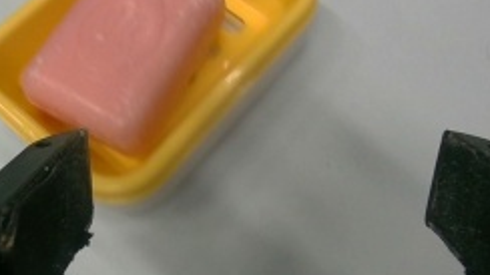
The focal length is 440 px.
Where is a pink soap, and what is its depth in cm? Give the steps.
Pixel: (111, 69)
Opposite edges: (68, 13), (187, 81)
Size in the image = √((187 − 68)² + (81 − 13)²) = 137 px
Actual size ≈ 5.4 cm
Depth = focal length × actual size / size in the image = 440 × 5.4 / 137 = 17.3 cm
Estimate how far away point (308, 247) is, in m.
0.18
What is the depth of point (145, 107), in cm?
15.7
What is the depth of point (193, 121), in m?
0.16
